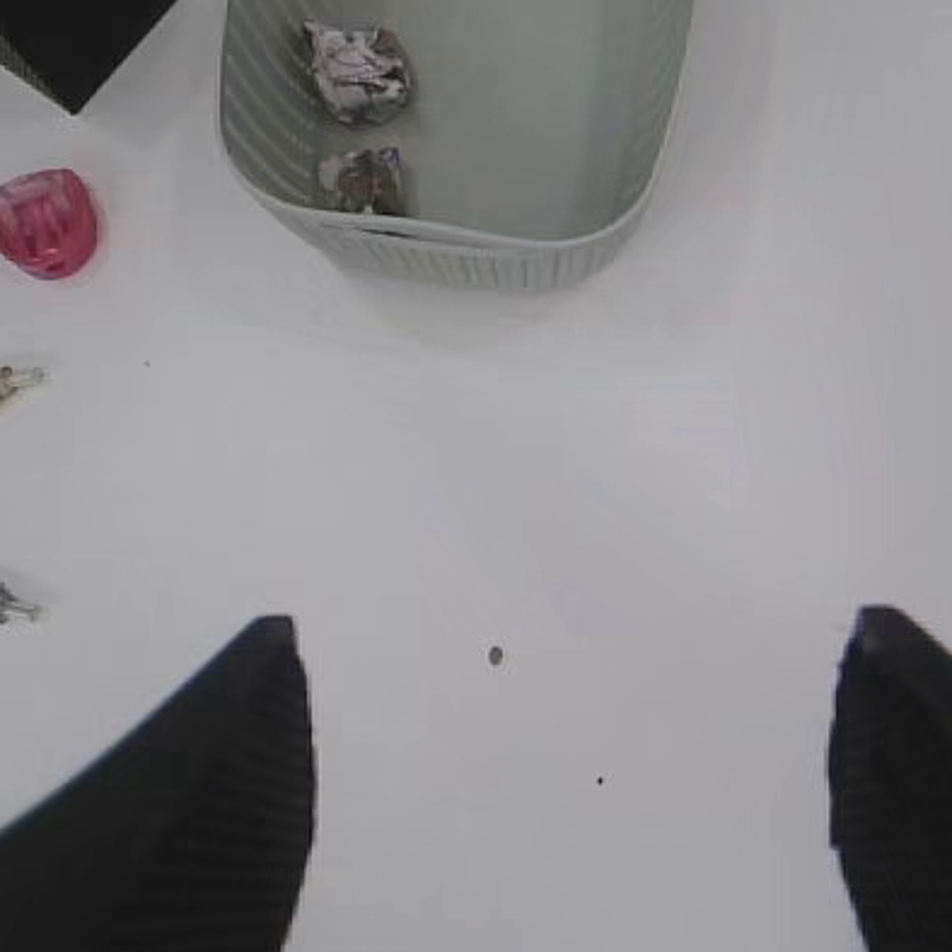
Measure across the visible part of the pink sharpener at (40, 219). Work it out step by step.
True span ≈ 4.2 cm
Endpoints: (26, 175), (60, 276)
Span in the image = √((60 − 26)² + (276 − 175)²) = 107 px
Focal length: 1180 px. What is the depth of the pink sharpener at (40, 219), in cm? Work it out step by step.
Depth = focal length × true span / span in the image = 1180 × 4.2 / 107 = 46.3 cm
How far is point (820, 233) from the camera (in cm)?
48.0
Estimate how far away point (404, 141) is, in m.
0.485
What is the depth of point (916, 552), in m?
0.452
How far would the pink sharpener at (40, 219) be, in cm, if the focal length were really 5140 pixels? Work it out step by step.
Depth = focal length × true span / span in the image = 5140 × 4.2 / 107 = 201.8 cm
